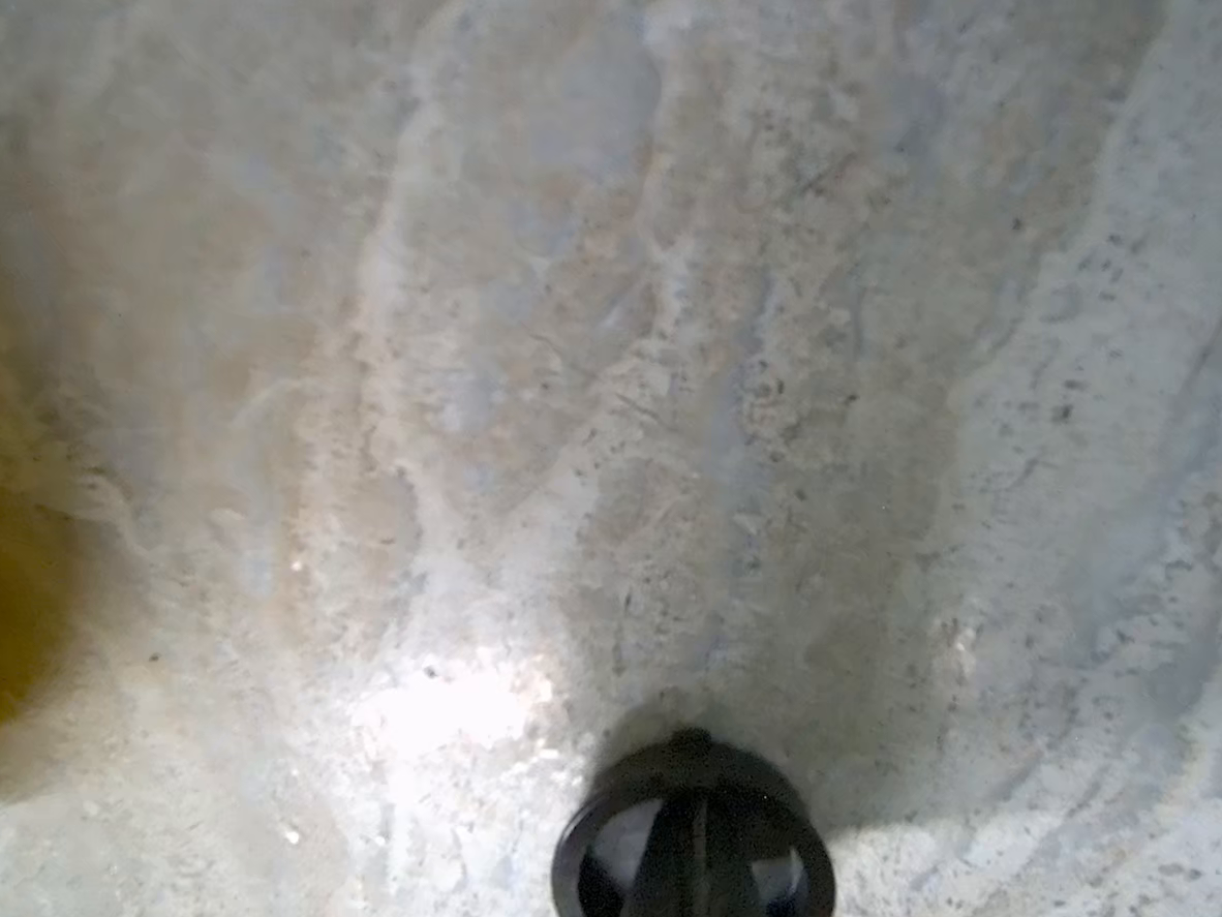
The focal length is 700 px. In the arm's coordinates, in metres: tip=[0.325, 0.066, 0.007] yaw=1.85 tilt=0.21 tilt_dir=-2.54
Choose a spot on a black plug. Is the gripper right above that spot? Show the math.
Black plug: pixel (590, 869)
Spot straight below the gripper: (686, 811)
Offset right in the image ≈ -0.013 m
Offset up in the image ≈ -0.005 m
Image right, in the arm's axes = (cos(yaw), sin(yaw)) = (cos(1.85), sin(1.85)) = (-0.276, 0.961)
Image up, in the arm's axes = (-sin(yaw), cos(yaw)) = (-0.961, -0.276)
Move = offset right * image right + offset up * image up = -0.013 * (-0.276, 0.961) + (-0.005) * (-0.961, -0.276) = (0.008, -0.011) m
New position = tip + move = (0.325, 0.066) + (0.008, -0.011) = (0.333, 0.055) m
Distance to move = sqrt(0.008^2 + (-0.011)^2) = 0.014 m
Lined up (within 0.02 m)? 0.014 < 0.02, so yes
